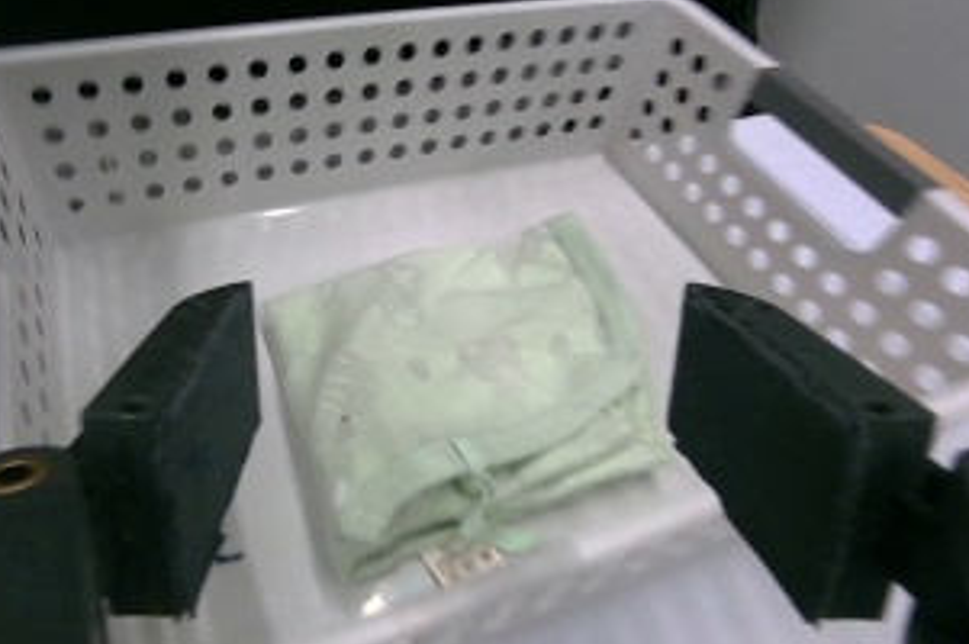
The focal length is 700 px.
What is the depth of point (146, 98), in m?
0.249
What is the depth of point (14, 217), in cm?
23.1
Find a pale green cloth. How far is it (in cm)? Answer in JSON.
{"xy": [458, 362], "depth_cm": 23.6}
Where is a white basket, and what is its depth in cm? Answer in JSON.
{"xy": [172, 162], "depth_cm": 27.0}
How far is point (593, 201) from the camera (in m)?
0.332
